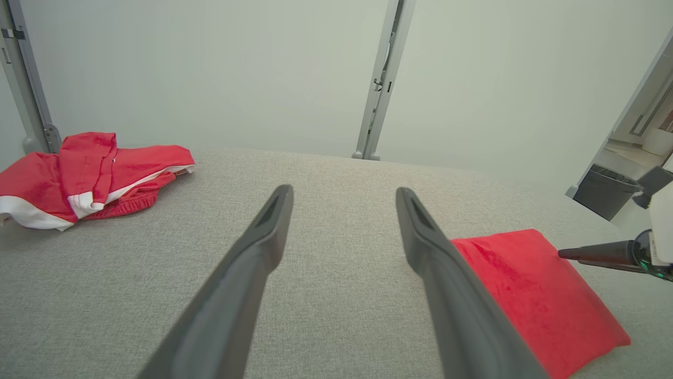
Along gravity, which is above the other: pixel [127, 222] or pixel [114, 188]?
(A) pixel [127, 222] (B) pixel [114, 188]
(B)
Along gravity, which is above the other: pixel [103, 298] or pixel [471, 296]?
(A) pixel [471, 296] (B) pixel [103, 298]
(A)
